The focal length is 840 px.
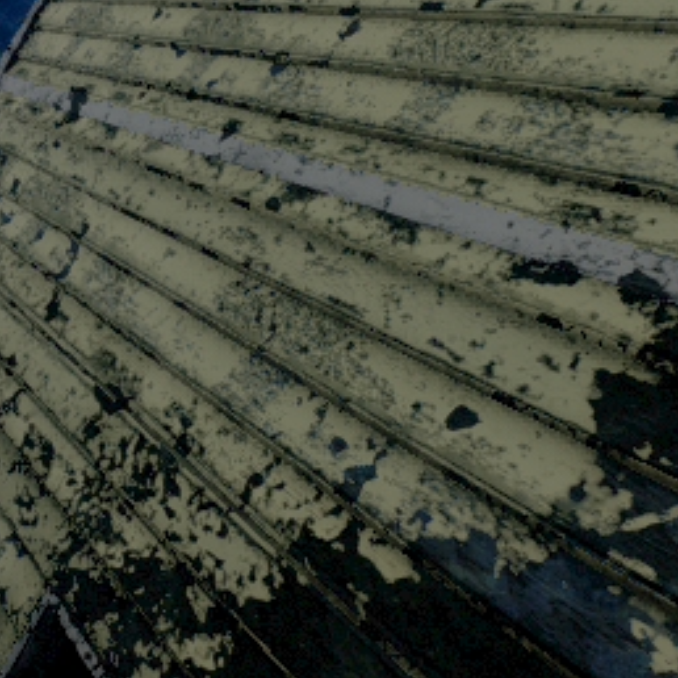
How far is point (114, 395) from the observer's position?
3.05m

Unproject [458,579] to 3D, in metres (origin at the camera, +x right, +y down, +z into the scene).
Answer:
(0.25, 0.53, 1.94)

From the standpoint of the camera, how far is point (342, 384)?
7.78 ft

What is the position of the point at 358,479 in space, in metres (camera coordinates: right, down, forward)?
(0.04, 0.36, 2.22)

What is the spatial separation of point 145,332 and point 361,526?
4.19ft

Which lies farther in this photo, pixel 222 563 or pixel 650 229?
pixel 222 563

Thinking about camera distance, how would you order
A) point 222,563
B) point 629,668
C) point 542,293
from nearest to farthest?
1. point 629,668
2. point 542,293
3. point 222,563

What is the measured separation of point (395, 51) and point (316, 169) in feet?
1.51

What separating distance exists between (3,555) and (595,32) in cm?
267

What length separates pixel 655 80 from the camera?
7.01 feet

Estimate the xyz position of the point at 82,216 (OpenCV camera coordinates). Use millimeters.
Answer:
(-1186, -565, 3727)

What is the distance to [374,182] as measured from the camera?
260cm

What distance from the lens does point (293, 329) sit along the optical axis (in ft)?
8.50

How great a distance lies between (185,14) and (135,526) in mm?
2431

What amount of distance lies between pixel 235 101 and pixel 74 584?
1901mm

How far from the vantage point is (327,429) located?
236 centimetres

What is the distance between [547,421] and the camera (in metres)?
1.97

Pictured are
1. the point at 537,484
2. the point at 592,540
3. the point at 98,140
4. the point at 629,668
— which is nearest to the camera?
the point at 629,668

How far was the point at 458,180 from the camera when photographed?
241 centimetres

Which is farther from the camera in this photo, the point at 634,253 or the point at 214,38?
the point at 214,38

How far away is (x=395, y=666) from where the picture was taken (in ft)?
6.41

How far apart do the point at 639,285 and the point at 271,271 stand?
118 centimetres

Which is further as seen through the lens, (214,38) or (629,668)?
(214,38)
